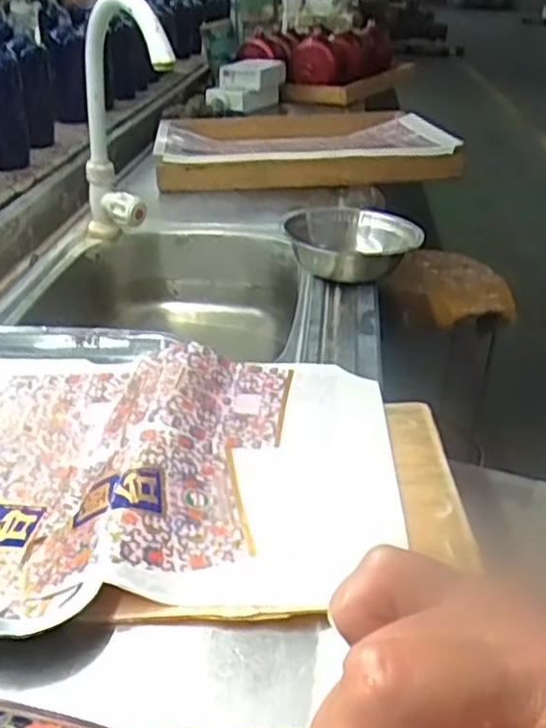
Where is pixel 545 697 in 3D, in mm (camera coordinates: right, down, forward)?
(57, 69, 145)

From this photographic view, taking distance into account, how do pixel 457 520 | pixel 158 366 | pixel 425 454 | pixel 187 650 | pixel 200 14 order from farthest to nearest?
1. pixel 200 14
2. pixel 158 366
3. pixel 425 454
4. pixel 457 520
5. pixel 187 650

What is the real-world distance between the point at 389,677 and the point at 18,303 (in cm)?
74.4

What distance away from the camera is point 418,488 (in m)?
0.488

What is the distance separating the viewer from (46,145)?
1366 mm

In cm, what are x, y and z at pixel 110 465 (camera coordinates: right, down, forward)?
(-11.3, 7.1, 49.6)

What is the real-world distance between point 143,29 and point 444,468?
55.8 centimetres

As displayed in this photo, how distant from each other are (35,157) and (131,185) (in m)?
0.231

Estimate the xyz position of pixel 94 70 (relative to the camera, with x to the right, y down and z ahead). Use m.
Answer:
(-0.208, -0.339, 0.863)

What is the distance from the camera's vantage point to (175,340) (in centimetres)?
64.3

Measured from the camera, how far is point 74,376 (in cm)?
63.0

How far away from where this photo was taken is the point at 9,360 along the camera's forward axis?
65.3 cm

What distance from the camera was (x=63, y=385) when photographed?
61.8 cm

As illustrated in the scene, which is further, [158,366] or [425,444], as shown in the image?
[158,366]

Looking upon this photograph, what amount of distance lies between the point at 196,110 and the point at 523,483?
1.128 metres

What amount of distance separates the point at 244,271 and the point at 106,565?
27.34 inches

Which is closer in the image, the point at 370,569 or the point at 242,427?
the point at 370,569

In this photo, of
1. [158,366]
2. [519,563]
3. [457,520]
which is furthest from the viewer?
[519,563]

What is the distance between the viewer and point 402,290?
54.61 inches

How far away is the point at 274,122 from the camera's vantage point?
5.235 feet

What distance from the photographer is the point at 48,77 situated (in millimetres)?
1377

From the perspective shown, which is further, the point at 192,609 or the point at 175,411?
the point at 175,411

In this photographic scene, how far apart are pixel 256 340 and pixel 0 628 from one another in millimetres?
677
